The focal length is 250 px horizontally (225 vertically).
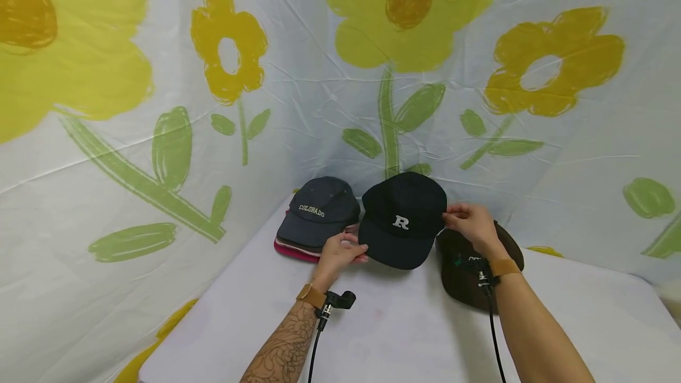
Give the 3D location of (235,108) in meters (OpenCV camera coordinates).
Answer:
(-0.207, -0.183, 0.497)

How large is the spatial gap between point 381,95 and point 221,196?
0.423 metres

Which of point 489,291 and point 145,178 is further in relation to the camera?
point 489,291

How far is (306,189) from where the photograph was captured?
0.698 metres

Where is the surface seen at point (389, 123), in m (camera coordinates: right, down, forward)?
(0.118, -0.181, 0.594)

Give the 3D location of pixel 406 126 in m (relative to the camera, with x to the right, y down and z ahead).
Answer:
(0.155, -0.166, 0.579)

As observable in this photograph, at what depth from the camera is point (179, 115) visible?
37.5 cm

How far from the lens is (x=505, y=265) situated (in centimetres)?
41.0

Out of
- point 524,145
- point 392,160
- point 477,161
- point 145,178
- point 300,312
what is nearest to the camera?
point 145,178

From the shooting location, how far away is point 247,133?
1.805 feet

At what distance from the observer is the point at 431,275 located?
615 mm

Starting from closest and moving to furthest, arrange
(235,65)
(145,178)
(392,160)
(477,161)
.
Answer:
(145,178), (235,65), (477,161), (392,160)

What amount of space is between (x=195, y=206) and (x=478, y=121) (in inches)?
23.23

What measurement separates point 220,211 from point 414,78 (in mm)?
515

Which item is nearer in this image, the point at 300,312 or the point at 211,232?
the point at 300,312

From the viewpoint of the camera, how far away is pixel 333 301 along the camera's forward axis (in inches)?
18.11

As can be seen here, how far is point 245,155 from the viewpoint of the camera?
570mm

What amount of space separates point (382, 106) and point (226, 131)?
1.119 feet

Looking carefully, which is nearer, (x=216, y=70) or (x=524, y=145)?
(x=216, y=70)

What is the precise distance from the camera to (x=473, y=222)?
0.489 metres

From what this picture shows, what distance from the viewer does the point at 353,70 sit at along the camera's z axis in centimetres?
51.1

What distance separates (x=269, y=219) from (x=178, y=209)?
1.051 feet

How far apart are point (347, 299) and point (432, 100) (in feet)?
1.553
